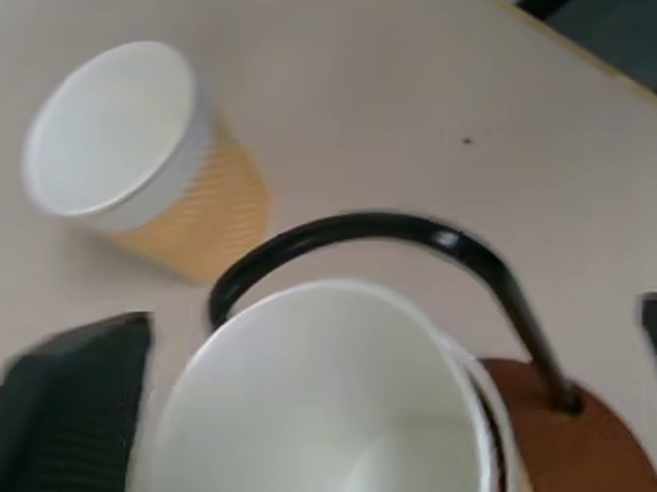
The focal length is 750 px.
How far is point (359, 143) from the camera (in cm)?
31.1
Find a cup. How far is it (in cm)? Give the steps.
Location: (107, 149)
Edges: (73, 73), (205, 280)
Size in pixels = sqrt((205 - 73)^2 + (280 - 73)^2) = 246 px
Actual size: about 9.6 cm
Depth = focal length * actual size / size in pixels = 750 * 9.6 / 246 = 29.3 cm
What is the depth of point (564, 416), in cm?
21.8
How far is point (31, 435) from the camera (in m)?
0.069
